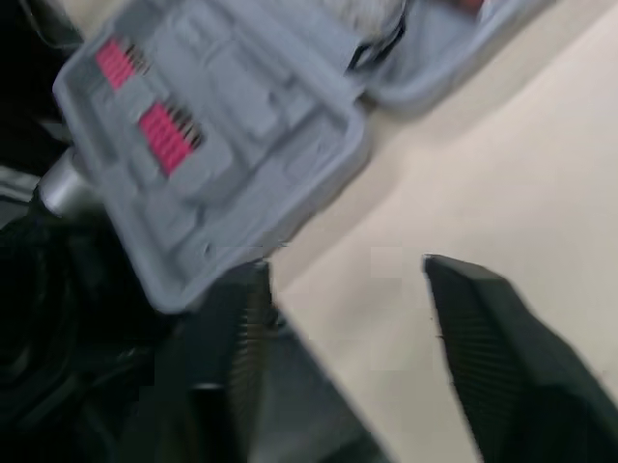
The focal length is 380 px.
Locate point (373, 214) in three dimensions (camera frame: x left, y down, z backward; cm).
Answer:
(-2.6, -0.8, -15.8)

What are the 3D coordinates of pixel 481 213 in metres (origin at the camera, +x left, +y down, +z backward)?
(-0.064, -0.008, -0.142)

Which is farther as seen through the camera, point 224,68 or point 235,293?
point 224,68

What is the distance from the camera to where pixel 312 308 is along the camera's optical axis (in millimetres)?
156

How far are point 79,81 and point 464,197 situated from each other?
9.90 inches

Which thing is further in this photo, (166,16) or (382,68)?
(166,16)

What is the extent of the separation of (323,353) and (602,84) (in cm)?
14.5

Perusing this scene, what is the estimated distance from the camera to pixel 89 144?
0.216 m

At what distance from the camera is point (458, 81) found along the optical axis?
0.159 m

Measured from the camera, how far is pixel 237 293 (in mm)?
75

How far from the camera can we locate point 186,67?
0.718 feet

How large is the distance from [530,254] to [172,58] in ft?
0.718

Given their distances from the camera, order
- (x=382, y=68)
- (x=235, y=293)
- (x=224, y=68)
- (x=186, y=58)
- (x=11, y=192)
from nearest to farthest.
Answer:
(x=235, y=293), (x=382, y=68), (x=224, y=68), (x=186, y=58), (x=11, y=192)

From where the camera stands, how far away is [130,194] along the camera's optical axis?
0.196 m

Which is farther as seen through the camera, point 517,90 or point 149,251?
point 149,251

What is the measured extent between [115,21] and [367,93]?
0.611 feet

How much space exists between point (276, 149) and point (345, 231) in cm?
5.0

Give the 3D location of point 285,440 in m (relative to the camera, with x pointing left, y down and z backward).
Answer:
(0.016, 0.123, -0.224)

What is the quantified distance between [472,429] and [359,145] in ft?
0.337

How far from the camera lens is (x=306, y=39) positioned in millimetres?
180

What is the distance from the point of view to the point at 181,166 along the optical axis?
0.603 ft

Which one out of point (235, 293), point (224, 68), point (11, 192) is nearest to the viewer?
point (235, 293)

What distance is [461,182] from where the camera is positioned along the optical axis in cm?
14.8
